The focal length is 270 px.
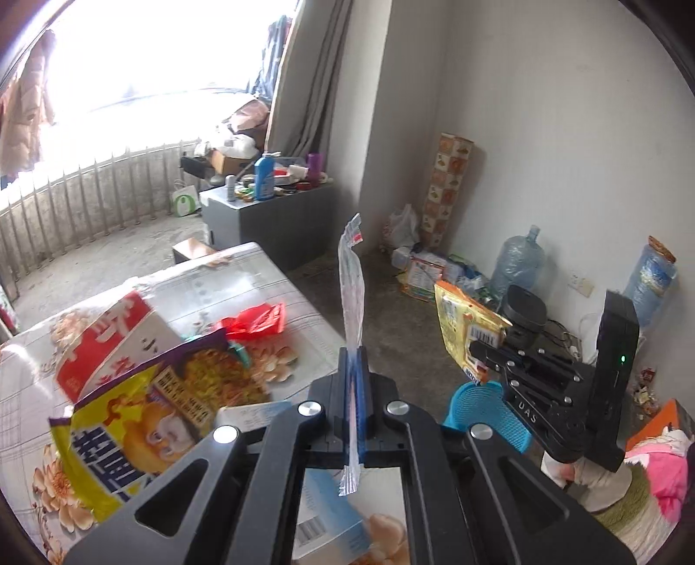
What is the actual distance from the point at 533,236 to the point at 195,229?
2083mm

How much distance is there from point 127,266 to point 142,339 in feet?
4.926

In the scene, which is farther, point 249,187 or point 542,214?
point 542,214

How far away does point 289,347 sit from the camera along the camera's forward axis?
1.098 ft

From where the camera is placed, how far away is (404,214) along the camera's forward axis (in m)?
1.461

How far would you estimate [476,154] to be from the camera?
128.1cm

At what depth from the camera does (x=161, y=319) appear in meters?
0.211

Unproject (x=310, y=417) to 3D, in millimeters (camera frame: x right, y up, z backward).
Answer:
(-10, -35, -70)

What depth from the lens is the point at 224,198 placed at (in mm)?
978

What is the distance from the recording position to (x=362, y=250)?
1525 millimetres

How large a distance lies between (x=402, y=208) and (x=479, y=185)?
1.655 ft

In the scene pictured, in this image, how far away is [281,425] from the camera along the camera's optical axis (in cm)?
6.6

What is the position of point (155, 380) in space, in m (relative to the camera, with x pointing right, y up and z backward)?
(-0.151, -0.068, -0.163)

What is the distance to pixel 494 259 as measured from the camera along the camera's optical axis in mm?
1463

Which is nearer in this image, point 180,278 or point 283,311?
point 283,311

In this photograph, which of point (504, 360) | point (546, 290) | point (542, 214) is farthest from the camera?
point (546, 290)

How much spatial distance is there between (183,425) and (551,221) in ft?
5.454

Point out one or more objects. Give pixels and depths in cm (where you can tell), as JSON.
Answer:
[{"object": "blue mesh bin", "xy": [487, 408]}, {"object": "red-white carton", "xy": [108, 343]}, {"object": "red wrapper", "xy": [256, 321], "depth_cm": 33.8}, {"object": "clear plastic wrapper", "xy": [352, 287]}, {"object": "floral-cloth table", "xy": [269, 278], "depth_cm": 44.9}, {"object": "purple-yellow noodle bag", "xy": [164, 400], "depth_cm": 15.9}]
